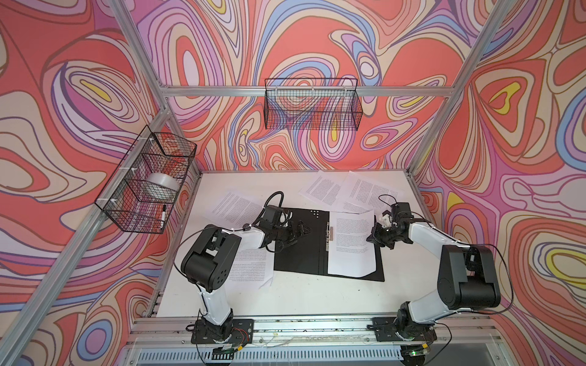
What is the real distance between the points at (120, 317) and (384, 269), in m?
0.928
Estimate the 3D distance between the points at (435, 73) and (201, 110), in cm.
99.8
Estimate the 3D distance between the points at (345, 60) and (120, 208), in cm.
93.3
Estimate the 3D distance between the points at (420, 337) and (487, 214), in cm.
47.8
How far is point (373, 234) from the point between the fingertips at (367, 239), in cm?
11.1
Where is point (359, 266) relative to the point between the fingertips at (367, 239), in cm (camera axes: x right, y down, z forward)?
-4.8, 9.8, -4.4
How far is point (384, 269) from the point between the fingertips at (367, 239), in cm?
13.1
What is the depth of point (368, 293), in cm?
83.7
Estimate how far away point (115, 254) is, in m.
0.702
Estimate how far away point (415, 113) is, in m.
1.031
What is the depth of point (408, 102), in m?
0.999
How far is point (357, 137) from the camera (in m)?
1.133
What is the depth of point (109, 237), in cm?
67.9
